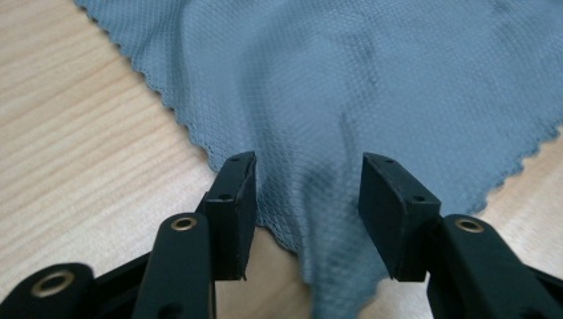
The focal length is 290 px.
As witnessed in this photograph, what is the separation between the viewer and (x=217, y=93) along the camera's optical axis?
122 millimetres

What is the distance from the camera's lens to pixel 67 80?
0.139m

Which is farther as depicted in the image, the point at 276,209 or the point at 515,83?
the point at 515,83

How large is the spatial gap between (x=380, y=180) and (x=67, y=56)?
0.164 meters

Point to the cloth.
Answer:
(332, 80)

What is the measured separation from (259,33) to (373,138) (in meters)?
0.081

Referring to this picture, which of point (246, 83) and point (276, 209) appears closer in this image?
point (276, 209)

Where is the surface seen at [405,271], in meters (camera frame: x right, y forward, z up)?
(0.031, 0.072, -0.028)

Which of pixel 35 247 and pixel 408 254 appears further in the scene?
pixel 35 247

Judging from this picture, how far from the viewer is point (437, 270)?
65 millimetres

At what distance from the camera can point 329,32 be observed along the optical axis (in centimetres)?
15.1

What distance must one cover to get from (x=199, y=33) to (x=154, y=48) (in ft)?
0.083

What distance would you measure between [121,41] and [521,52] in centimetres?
20.9

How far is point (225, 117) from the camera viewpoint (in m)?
0.115

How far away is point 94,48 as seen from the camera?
0.150 m

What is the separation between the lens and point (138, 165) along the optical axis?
118 mm

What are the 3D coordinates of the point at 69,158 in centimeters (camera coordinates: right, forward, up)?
(-8.9, 12.0, 0.0)

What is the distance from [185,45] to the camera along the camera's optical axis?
0.142 metres
